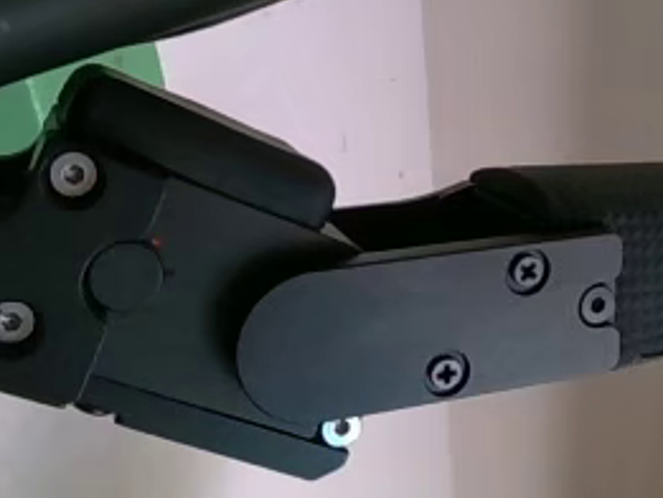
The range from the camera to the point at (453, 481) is 84.0 centimeters.
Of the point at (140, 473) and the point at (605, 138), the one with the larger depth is the point at (605, 138).
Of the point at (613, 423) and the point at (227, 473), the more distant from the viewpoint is the point at (613, 423).
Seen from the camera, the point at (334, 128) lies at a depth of 48.6 centimeters.
